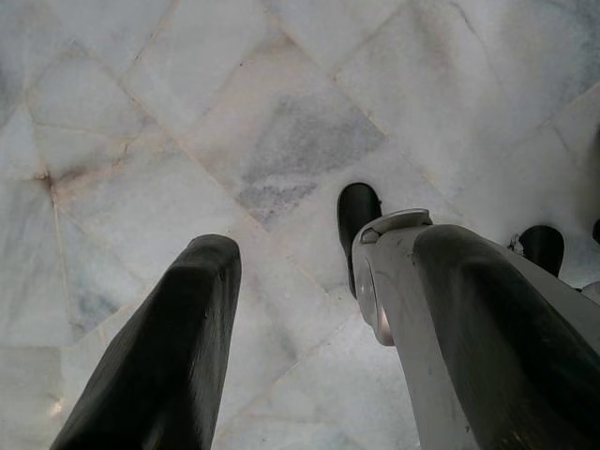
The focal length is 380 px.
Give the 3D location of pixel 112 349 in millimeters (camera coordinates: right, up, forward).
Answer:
(-30, -20, 60)

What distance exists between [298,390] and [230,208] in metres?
0.340

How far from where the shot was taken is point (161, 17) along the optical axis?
60.5 centimetres

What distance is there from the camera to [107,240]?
2.180 ft

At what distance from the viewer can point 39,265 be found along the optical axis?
683mm

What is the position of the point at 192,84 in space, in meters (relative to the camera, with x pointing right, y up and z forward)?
(-0.179, 0.228, 0.616)

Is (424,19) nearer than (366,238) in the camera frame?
No

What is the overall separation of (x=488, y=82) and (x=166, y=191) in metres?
0.547

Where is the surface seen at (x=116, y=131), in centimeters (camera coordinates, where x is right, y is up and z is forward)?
(-31.3, 15.8, 63.8)

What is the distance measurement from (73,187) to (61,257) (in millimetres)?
130

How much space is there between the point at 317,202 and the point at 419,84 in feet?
0.802

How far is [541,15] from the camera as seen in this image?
565mm

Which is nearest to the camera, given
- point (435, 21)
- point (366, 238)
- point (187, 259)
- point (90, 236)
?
point (187, 259)

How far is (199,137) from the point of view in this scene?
627 millimetres

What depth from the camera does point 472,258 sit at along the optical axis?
0.261 feet

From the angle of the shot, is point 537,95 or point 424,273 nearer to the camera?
point 424,273

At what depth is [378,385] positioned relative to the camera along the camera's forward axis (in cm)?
65.3

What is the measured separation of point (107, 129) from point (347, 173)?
16.14 inches

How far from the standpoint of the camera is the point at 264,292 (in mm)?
654

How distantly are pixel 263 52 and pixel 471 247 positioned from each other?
0.594 metres

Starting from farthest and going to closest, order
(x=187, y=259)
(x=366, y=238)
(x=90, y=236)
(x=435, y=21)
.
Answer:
(x=90, y=236)
(x=435, y=21)
(x=366, y=238)
(x=187, y=259)

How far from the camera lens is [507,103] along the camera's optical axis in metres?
0.585

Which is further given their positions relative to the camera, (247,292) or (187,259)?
(247,292)
